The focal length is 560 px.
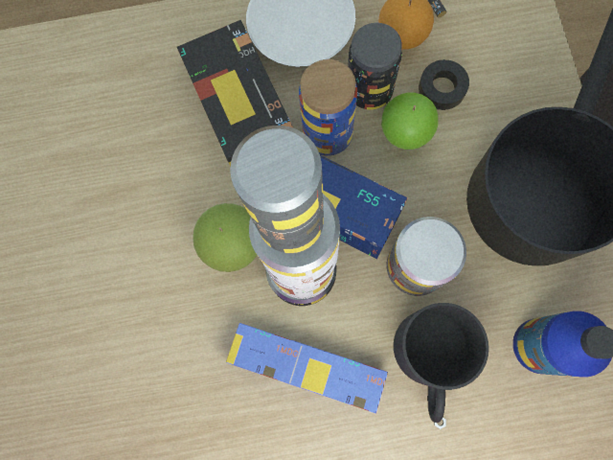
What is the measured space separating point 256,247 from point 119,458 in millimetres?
375

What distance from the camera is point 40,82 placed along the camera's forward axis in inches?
30.32

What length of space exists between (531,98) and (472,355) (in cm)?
35.0

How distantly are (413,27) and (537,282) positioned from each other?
353 millimetres

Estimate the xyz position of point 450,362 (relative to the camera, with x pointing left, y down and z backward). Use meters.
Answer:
(-0.171, 0.157, -0.661)

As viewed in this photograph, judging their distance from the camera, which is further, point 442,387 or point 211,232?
point 211,232

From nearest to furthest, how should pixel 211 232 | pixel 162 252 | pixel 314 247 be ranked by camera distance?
pixel 314 247 < pixel 211 232 < pixel 162 252

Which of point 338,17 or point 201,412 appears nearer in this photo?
point 201,412

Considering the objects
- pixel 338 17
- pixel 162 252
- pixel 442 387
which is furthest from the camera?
pixel 338 17

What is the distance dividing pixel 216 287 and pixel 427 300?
261 mm

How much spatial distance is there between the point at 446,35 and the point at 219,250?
1.409ft

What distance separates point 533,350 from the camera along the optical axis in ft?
1.974

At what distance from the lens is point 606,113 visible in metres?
1.252

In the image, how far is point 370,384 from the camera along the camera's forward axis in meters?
0.627

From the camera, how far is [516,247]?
0.632 meters

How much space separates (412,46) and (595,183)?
0.290 meters

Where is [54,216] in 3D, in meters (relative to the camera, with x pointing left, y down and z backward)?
(0.329, -0.018, -0.726)

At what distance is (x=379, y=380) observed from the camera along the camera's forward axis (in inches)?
24.69

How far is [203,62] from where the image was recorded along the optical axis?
28.53 inches

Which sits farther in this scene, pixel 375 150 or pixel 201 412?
pixel 375 150

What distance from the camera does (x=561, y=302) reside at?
676mm

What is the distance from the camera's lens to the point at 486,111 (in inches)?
28.94

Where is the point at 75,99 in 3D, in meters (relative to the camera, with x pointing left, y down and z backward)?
(0.317, -0.179, -0.762)
